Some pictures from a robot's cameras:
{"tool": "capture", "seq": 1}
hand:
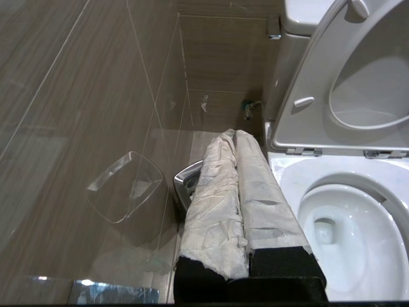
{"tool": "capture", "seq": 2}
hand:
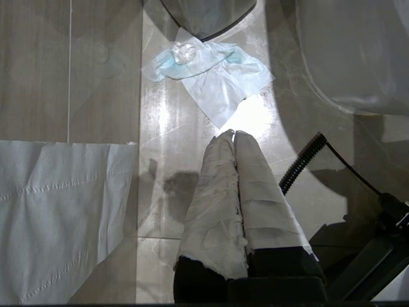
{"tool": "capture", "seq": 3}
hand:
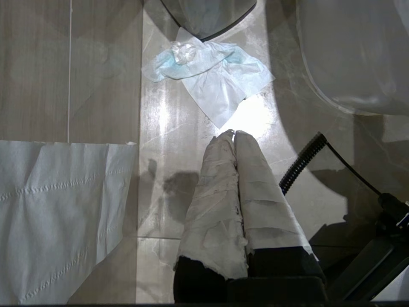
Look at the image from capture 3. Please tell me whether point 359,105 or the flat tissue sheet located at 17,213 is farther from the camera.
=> Point 359,105.
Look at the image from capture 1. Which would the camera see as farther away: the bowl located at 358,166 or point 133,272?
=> The bowl located at 358,166.
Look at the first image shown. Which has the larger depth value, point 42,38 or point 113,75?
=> Point 113,75.
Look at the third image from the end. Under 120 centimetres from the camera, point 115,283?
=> Yes.
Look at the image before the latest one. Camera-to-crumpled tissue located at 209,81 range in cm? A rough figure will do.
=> 60 centimetres.
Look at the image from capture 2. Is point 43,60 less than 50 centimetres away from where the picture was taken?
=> Yes.
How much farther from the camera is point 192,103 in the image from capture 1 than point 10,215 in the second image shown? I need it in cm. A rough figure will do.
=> 106 centimetres.
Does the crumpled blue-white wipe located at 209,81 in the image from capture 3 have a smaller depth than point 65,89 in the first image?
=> No.
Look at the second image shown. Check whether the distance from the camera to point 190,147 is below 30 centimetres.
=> No.
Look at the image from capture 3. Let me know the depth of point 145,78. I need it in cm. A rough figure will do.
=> 61 centimetres.
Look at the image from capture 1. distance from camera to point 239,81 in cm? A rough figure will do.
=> 108 centimetres.
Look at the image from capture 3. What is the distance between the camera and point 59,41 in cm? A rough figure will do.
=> 31 centimetres.
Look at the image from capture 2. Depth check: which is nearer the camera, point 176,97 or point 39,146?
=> Point 39,146.
